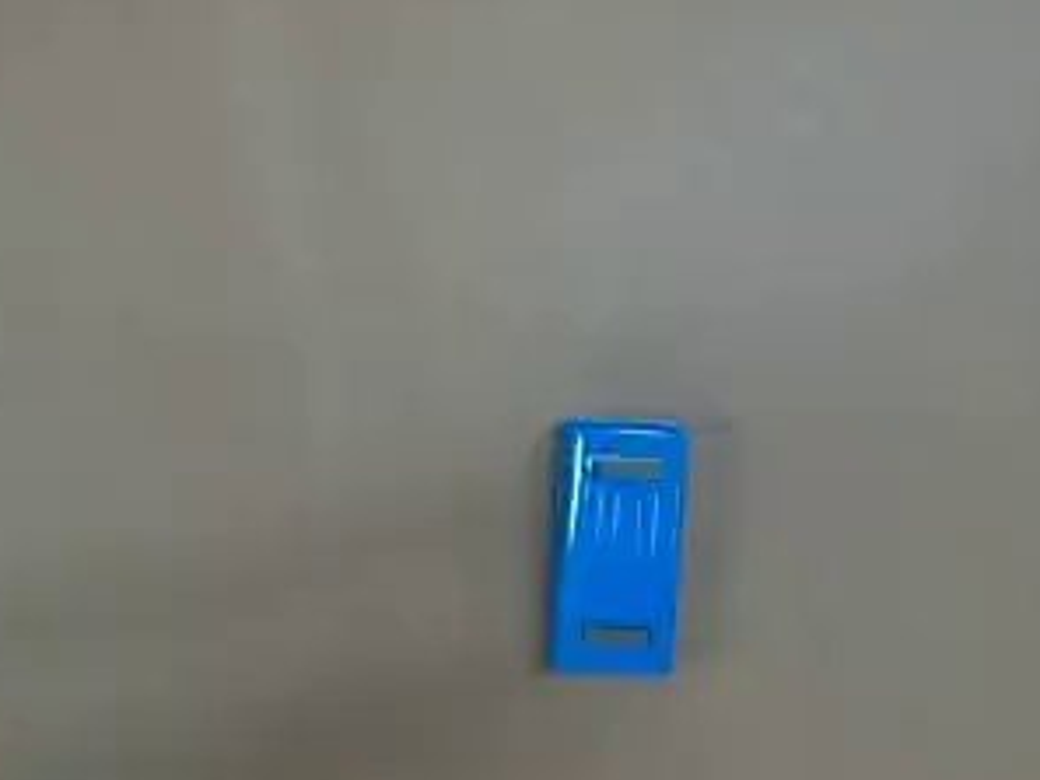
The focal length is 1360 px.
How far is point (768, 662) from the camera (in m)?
0.61
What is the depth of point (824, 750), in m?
0.61
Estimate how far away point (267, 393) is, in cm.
60.2
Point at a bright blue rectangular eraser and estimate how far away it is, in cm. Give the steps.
Position in the image: (621, 470)
Edge pixels: (613, 672), (624, 424)
Size in pixels = sqrt((624 - 613)**2 + (672 - 424)**2) = 248 px
Actual size ~ 10.5 cm
Distance from the camera = focal length * actual size / size in pixels = 1360 * 10.5 / 248 = 57.6 cm
